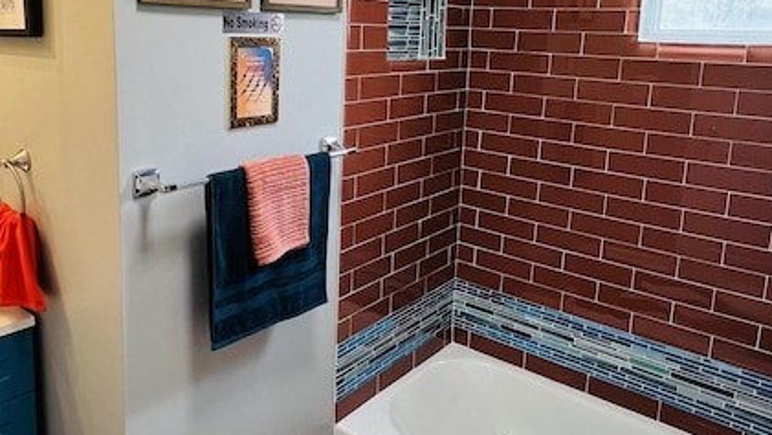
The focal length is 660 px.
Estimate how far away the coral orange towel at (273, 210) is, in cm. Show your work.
Endpoints: (269, 158), (279, 260)
Real size ≈ 26.4 cm
Size in the image = √((279 - 269)² + (260 - 158)²) = 102 px
Distance = focal length × real size / size in the image = 660 × 26.4 / 102 = 170.8 cm
